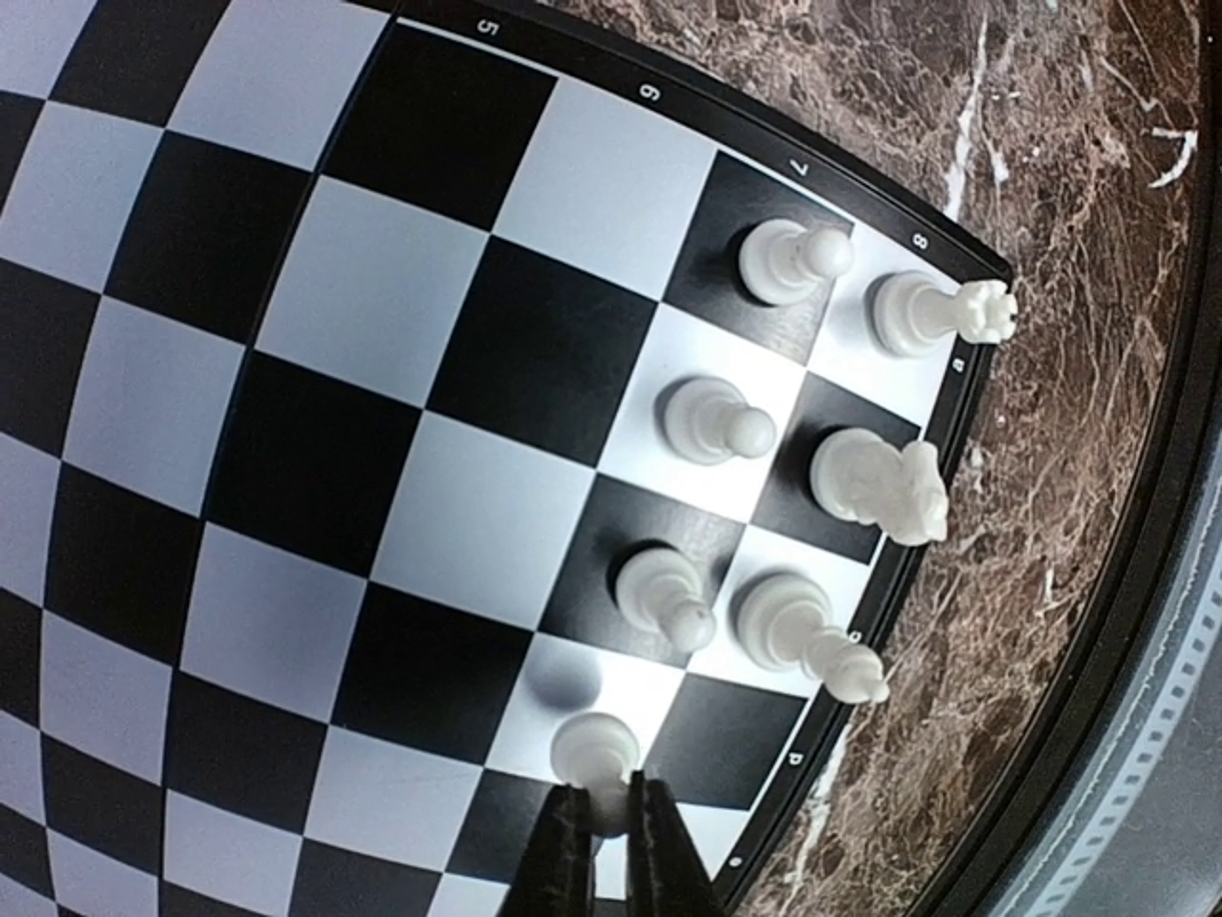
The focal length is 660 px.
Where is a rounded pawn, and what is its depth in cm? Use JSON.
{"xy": [711, 425], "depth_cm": 10.7}
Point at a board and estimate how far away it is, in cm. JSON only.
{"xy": [363, 277], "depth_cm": 10.1}
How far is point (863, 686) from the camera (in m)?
0.093
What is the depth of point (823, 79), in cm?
12.7
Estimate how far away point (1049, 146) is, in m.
0.142
